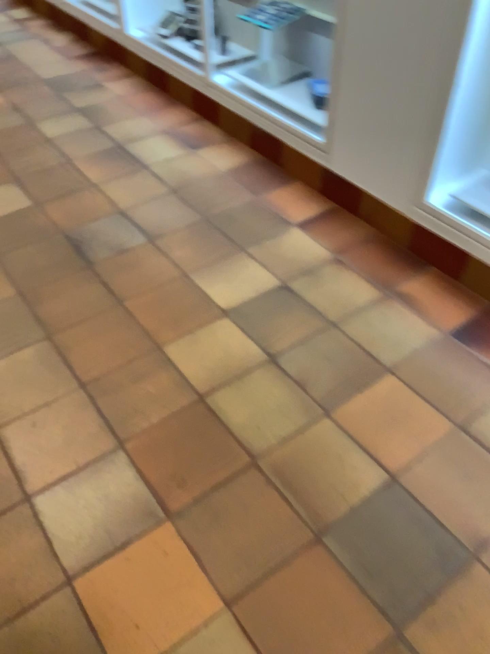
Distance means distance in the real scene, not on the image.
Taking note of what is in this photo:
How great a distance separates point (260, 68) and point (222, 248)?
136 centimetres

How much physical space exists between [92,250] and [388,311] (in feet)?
3.60

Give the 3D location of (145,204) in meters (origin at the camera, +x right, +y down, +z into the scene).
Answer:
(-0.41, -0.48, 2.27)

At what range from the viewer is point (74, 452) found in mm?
1433

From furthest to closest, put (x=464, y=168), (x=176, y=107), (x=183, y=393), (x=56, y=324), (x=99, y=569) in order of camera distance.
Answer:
1. (x=176, y=107)
2. (x=464, y=168)
3. (x=56, y=324)
4. (x=183, y=393)
5. (x=99, y=569)

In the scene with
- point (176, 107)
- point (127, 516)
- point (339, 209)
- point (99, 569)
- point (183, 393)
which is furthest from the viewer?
point (176, 107)

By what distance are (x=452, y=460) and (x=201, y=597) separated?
2.32 feet

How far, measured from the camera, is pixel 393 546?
4.12 feet

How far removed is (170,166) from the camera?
8.20ft

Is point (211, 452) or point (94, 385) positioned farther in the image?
point (94, 385)

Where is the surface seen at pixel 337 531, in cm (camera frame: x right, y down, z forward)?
(22, 49, 128)

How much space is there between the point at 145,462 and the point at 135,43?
8.72 feet

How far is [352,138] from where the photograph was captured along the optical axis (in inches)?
81.3

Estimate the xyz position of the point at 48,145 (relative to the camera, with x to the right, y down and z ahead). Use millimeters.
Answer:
(-945, -842, 2654)

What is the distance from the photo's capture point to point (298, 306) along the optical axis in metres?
1.83

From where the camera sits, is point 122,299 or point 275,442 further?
point 122,299

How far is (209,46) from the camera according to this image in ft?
9.62

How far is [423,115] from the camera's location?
175 cm

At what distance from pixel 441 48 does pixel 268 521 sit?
1409mm

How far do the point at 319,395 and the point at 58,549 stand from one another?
2.53 feet

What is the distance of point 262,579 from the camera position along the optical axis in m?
1.21

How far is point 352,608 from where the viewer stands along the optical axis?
1.16 meters

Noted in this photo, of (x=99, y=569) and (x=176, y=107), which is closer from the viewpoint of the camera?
(x=99, y=569)
